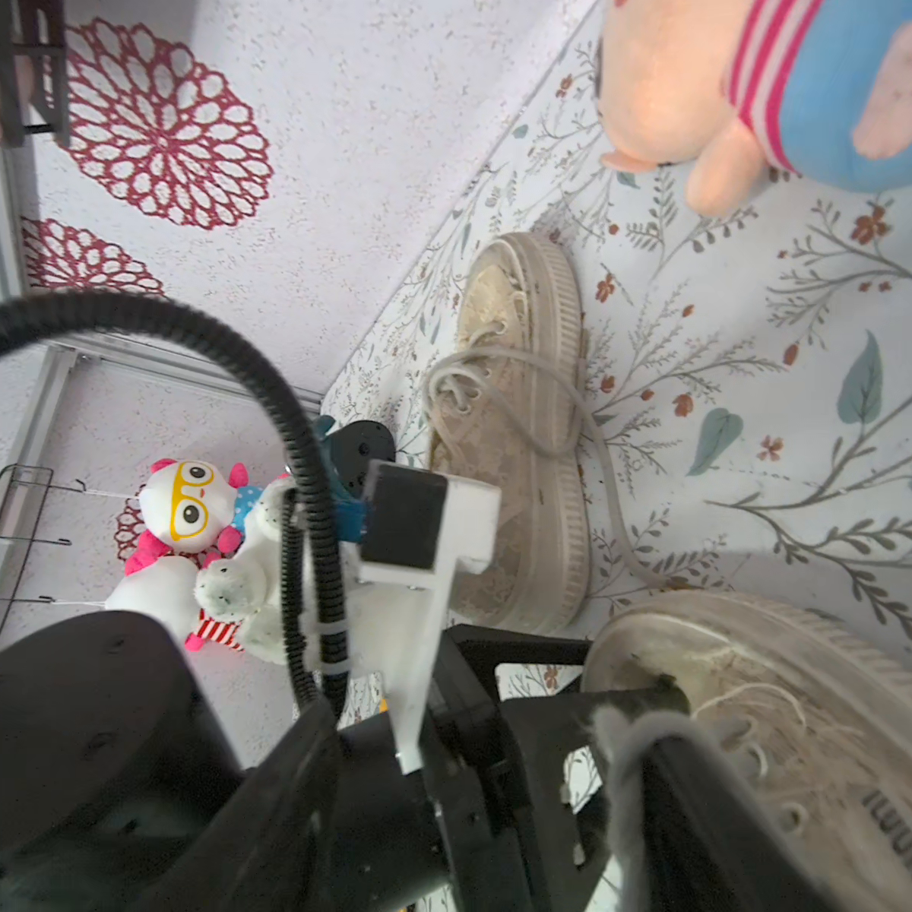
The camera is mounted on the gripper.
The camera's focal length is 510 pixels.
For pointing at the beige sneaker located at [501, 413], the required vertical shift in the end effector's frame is down.
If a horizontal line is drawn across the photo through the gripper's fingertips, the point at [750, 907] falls below it.
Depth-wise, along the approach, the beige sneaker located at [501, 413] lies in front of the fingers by 199 mm.
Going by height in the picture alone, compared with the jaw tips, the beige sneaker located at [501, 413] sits higher.
